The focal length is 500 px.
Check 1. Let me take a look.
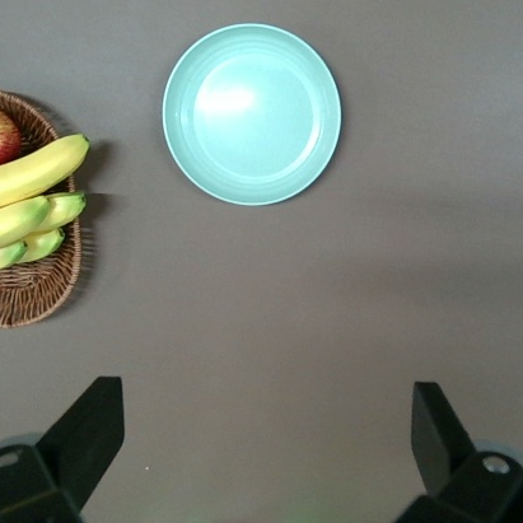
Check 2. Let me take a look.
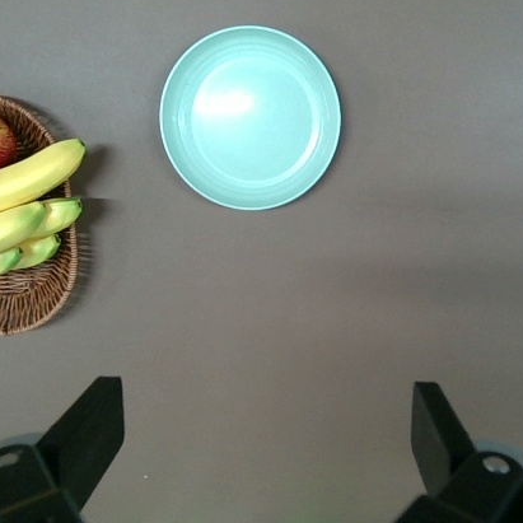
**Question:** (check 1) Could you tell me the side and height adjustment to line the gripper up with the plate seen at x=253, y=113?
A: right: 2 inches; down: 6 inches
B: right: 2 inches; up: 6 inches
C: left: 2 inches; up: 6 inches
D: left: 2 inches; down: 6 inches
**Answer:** C

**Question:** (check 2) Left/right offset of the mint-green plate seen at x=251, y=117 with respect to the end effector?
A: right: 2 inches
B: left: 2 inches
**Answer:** B

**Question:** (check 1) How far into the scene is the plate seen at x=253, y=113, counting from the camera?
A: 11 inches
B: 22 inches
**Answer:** B

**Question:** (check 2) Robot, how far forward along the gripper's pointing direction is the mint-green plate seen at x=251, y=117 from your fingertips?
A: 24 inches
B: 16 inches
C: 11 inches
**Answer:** B

